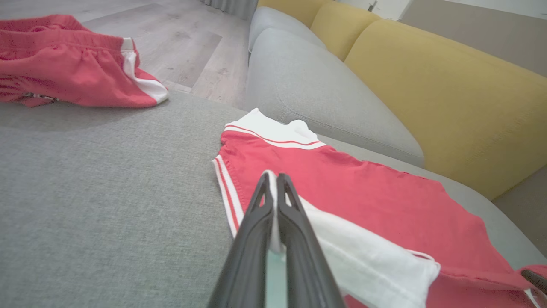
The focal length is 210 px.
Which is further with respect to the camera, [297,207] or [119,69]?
[119,69]

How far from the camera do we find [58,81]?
0.569 ft

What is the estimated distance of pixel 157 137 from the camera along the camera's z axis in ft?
0.716

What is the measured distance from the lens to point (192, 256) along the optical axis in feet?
0.481

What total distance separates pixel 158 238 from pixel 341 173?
0.228m

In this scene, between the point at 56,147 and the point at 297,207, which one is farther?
the point at 56,147

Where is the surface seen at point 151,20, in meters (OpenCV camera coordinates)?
(-0.954, -1.107, 1.571)

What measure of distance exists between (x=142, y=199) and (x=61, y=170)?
0.067 m

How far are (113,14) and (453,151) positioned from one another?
2115 mm

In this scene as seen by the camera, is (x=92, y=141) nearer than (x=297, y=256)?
No

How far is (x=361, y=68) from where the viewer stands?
4.058 ft

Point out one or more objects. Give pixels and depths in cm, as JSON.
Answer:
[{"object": "pale wood-look floor", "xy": [179, 43], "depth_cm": 144.7}, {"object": "mustard-yellow backrest", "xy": [449, 99], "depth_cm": 69.4}]

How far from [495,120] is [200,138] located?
2.579 feet

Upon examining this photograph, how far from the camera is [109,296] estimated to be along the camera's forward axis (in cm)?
11.5

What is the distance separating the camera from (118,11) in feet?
4.821

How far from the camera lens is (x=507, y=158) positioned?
582mm

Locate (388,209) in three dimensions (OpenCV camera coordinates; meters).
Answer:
(0.147, 0.059, 0.265)

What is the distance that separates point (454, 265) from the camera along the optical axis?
231 millimetres
